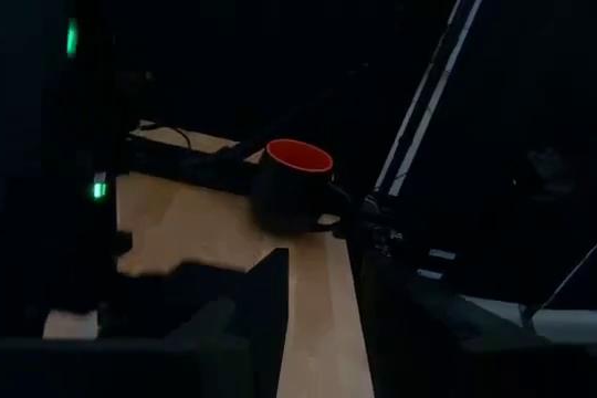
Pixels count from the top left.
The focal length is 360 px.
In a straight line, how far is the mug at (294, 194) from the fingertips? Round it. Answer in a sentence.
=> Measured from the fingertips, the mug at (294, 194) is 34 cm away.
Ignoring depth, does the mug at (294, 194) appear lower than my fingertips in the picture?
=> No.
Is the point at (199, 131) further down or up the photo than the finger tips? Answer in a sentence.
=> In the photo, the point at (199, 131) appears further up.
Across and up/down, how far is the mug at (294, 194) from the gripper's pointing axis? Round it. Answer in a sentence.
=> Move the gripper 1 cm to the left and 9 cm down.
